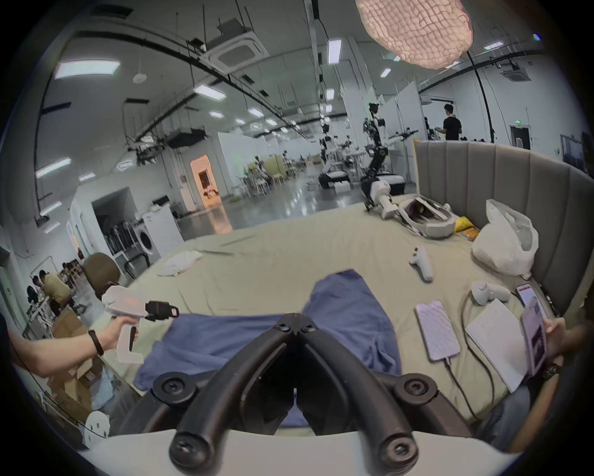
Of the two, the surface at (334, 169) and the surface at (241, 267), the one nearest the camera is the surface at (241, 267).
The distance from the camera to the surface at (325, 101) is 5.86m.
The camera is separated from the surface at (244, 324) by 0.42m.
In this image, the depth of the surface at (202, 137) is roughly 5.87m.
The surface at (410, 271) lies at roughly 0.45m from the camera.
